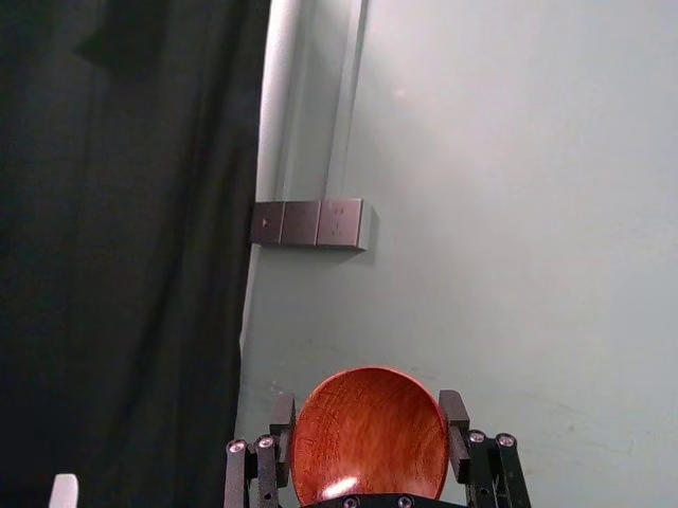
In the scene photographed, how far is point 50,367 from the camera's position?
67.9 centimetres

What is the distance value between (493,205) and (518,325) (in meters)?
0.18

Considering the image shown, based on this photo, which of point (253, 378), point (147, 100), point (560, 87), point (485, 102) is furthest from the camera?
point (253, 378)

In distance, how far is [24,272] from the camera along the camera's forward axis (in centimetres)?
64.8

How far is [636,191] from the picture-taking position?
0.55 m

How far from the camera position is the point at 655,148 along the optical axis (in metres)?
0.54

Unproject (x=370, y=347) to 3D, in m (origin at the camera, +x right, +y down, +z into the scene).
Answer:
(0.056, 0.161, 0.726)

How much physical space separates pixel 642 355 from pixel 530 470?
0.21 meters

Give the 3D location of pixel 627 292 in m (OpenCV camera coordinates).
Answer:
(0.376, 0.049, 0.537)

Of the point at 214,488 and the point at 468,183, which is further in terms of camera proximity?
the point at 214,488

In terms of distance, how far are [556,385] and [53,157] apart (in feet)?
2.74

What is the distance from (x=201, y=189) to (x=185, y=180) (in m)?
0.04

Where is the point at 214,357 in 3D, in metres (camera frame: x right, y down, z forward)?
(-0.249, 0.206, 0.837)

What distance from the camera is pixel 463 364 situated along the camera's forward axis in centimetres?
63.6

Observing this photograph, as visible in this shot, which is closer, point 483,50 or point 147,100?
point 483,50

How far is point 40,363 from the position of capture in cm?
67.0

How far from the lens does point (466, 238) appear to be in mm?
659

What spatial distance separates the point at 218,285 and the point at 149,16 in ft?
1.71

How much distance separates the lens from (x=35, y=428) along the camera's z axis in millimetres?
671

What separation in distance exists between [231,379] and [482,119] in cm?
67.6

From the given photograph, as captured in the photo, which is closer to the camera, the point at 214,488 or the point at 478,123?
the point at 478,123

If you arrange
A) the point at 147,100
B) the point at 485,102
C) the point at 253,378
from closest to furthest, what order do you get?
the point at 485,102 < the point at 147,100 < the point at 253,378

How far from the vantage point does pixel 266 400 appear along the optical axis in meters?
0.84
